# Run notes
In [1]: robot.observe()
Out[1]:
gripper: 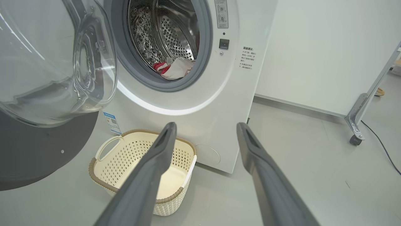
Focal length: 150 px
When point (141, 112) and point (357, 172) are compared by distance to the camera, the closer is point (141, 112).
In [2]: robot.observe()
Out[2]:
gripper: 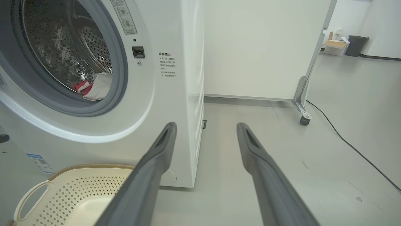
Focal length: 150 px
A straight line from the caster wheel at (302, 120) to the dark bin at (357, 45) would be 95.6 in long.
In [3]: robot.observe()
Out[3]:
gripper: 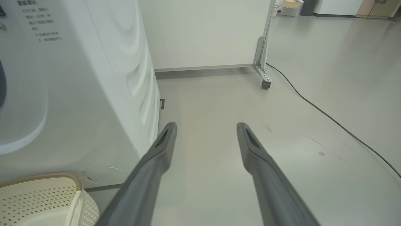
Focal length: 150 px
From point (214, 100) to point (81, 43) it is 25.5 in.
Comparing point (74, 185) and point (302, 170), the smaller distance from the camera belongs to point (74, 185).
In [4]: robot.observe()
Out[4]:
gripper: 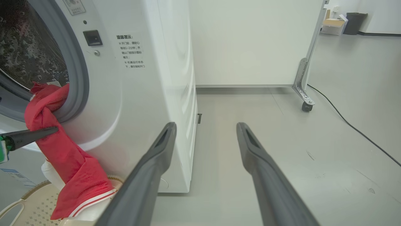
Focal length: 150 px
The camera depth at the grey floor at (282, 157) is 23.6 in.
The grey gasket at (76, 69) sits 9.6 in from the camera.
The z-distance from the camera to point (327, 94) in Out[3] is 32.6 in.
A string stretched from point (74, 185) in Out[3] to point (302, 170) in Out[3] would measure 26.4 in.
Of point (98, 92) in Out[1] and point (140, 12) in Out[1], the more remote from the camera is point (140, 12) in Out[1].
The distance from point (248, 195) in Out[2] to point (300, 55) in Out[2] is 29.5 in.
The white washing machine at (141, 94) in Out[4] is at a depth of 10.1 in.
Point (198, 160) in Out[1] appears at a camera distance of 23.5 in.
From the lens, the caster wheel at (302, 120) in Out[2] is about 34.1 in away.
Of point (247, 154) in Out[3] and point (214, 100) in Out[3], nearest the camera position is point (247, 154) in Out[3].
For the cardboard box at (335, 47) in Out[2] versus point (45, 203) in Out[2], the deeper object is the cardboard box at (335, 47) in Out[2].
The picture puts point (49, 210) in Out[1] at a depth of 17.6 in.
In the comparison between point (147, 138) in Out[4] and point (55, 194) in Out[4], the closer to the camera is point (147, 138) in Out[4].
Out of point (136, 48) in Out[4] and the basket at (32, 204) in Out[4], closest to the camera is point (136, 48) in Out[4].
